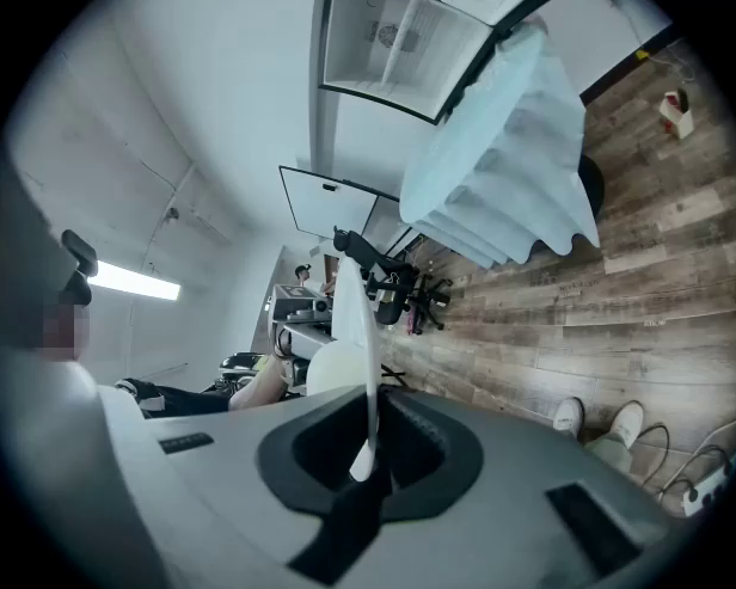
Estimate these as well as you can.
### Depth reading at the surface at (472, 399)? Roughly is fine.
~89 cm

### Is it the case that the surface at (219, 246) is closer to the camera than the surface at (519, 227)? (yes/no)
no

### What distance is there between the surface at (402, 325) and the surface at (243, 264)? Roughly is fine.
~279 cm

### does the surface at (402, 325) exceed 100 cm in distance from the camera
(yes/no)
yes

